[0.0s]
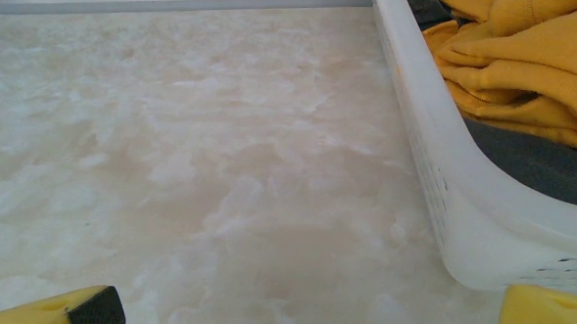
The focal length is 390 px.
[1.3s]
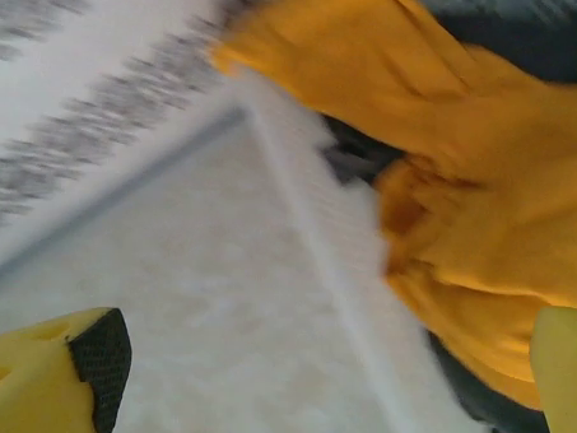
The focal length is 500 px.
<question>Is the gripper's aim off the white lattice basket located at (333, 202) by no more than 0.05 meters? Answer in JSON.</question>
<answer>{"value": false}</answer>
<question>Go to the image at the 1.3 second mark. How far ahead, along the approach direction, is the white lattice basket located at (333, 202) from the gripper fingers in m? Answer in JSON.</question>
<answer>{"value_m": 0.211}</answer>
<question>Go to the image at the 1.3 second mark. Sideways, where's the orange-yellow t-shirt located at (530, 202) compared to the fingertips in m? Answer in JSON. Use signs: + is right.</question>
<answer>{"right_m": 0.103}</answer>
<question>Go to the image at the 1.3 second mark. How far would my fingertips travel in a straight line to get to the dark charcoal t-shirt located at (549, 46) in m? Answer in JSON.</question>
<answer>{"value_m": 0.312}</answer>
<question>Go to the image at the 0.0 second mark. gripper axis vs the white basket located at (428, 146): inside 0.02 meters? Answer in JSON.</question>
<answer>{"value": false}</answer>
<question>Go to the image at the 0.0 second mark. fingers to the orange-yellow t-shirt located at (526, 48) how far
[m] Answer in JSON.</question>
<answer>{"value_m": 0.128}</answer>
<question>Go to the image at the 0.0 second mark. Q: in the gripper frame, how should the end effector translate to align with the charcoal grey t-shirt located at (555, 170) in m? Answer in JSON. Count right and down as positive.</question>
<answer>{"right_m": 0.091, "down_m": -0.007}</answer>
